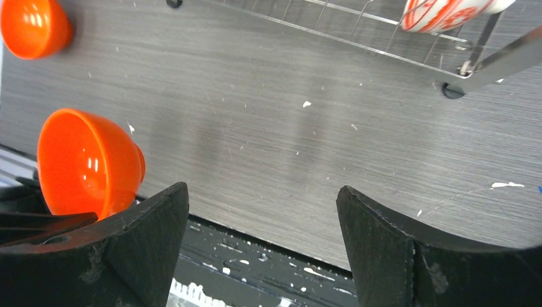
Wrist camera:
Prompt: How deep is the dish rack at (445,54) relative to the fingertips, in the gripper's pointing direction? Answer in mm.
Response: 193mm ahead.

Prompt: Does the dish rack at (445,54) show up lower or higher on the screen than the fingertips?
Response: In the image, the dish rack at (445,54) appears higher than the fingertips.

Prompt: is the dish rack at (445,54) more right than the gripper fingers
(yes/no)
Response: Yes

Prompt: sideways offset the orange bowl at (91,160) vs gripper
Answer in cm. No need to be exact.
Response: Something like 17cm left.

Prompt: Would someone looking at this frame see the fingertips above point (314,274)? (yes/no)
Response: Yes.

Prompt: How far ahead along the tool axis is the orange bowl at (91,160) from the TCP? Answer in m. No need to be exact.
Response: Approximately 0.09m.

